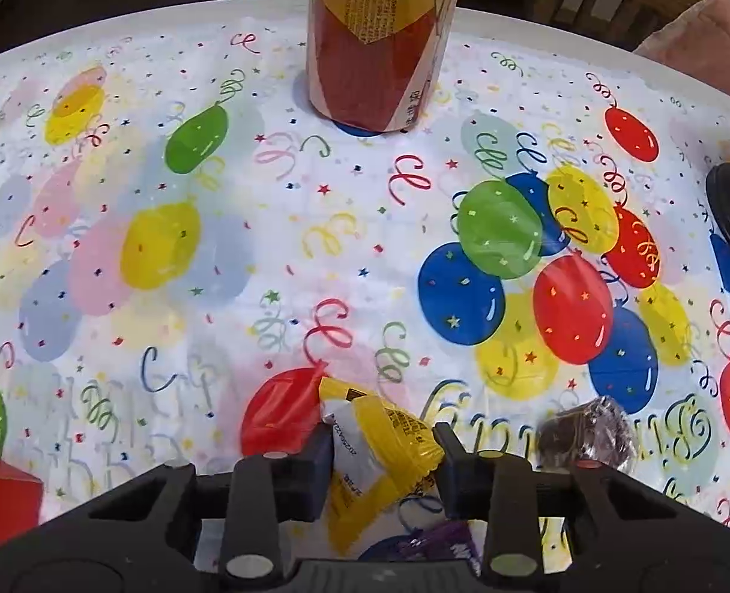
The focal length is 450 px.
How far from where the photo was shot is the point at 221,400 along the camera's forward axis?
0.171 m

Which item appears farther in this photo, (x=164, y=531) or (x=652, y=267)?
(x=652, y=267)

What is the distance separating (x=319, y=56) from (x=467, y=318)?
0.143 metres

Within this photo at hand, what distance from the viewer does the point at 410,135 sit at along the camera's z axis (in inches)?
9.09

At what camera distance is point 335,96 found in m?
0.211

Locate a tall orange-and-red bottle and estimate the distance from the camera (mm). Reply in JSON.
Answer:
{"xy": [380, 28], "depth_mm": 167}

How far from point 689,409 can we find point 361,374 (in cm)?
16.7

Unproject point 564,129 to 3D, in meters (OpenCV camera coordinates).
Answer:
(0.122, -0.105, 0.245)

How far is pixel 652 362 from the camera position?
0.617 feet

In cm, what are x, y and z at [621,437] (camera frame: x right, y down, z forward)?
(9.8, 5.3, 14.5)

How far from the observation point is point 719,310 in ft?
0.665

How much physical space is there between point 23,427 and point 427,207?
221mm

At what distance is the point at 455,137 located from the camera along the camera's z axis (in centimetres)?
23.3

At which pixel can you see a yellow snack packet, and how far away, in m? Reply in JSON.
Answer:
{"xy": [387, 437], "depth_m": 0.123}

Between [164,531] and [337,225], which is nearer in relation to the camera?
[164,531]

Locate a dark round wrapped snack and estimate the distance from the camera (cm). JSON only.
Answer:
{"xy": [588, 437], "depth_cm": 14.5}

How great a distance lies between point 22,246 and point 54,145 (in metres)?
0.073

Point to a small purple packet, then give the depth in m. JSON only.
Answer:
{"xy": [439, 538], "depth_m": 0.153}

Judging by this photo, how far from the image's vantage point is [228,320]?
0.184 m

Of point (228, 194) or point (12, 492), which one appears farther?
point (228, 194)

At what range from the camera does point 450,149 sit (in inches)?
9.00
